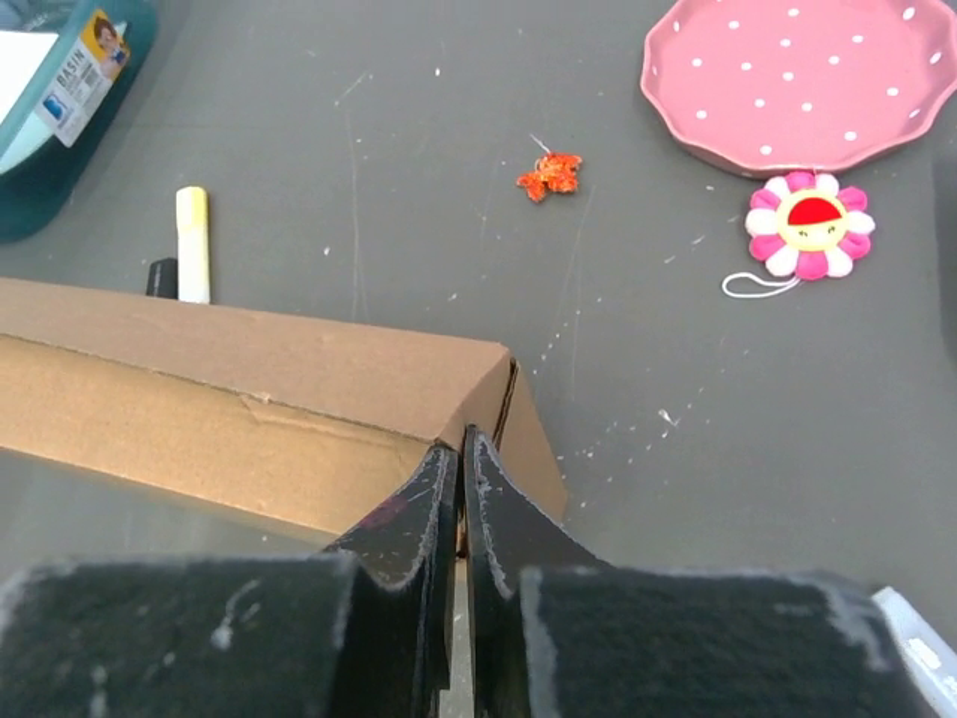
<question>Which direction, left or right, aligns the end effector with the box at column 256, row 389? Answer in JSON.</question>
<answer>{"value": "left"}</answer>
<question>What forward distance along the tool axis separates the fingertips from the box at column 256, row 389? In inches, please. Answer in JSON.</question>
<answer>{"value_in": 1.2}</answer>
